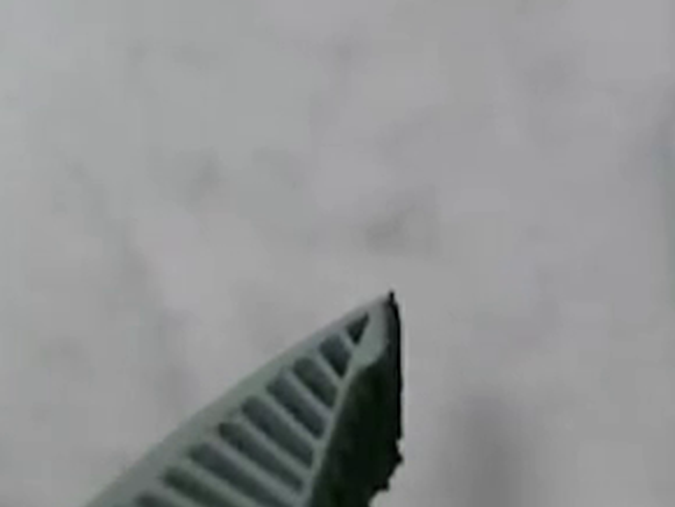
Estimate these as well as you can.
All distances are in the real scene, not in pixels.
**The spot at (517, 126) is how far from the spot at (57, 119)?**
The straight-line distance between the spot at (57, 119) and the spot at (517, 126) is 6.4 cm.

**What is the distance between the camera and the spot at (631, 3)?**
The range from the camera to the spot at (631, 3) is 13.1 cm.

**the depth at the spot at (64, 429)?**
From the viewpoint of this photo, the spot at (64, 429) is 17.1 cm away.

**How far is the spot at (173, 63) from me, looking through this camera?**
From where the picture was taken, the spot at (173, 63) is about 14.5 cm away.

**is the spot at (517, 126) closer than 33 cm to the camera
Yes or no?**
Yes.

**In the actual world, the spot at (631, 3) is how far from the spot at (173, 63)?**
As the crow flies, the spot at (631, 3) to the spot at (173, 63) is 6.2 cm.

